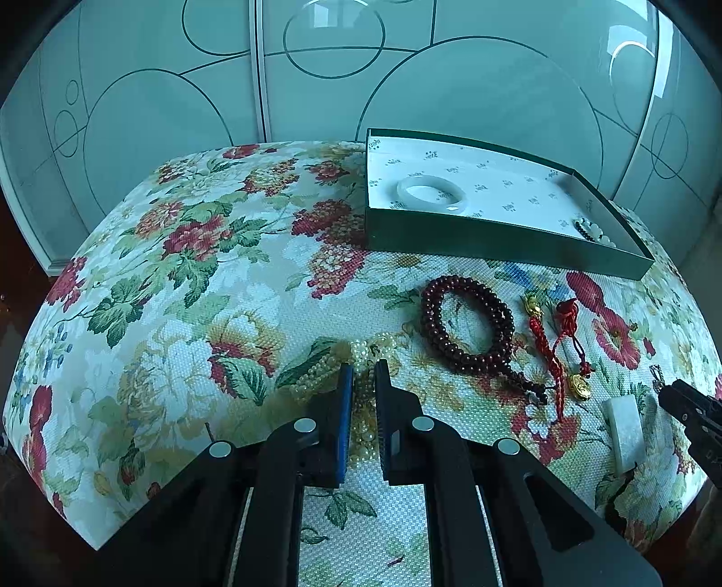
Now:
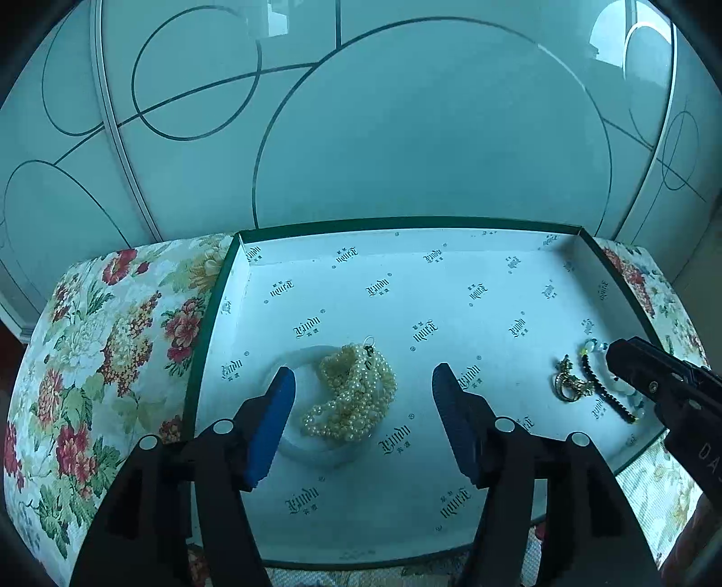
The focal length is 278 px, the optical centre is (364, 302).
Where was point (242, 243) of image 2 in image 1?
[370, 135]
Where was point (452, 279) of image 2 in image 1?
[493, 175]
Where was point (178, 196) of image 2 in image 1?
[300, 115]
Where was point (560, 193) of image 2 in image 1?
[563, 157]
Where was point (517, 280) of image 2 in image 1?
[531, 185]
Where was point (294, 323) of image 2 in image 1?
[407, 173]
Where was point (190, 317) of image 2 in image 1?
[330, 166]
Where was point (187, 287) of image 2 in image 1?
[322, 157]
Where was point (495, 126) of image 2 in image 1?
[518, 105]
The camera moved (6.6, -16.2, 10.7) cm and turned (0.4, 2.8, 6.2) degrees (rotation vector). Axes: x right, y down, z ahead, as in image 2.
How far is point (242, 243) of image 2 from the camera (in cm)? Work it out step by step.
Same point in image 1: (370, 135)
Lens distortion: too large to triangulate
Estimated depth ≈ 19.9 cm
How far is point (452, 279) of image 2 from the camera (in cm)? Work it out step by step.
Same point in image 1: (493, 175)
Lens distortion: too large to triangulate
Estimated depth ≈ 21.0 cm
